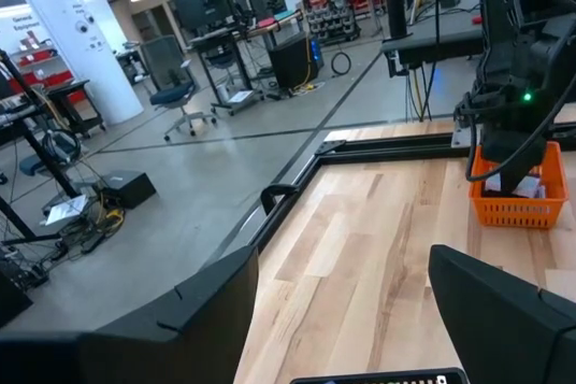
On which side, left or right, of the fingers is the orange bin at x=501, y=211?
right

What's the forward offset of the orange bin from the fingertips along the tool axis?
33.4 cm

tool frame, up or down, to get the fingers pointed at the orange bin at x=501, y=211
down

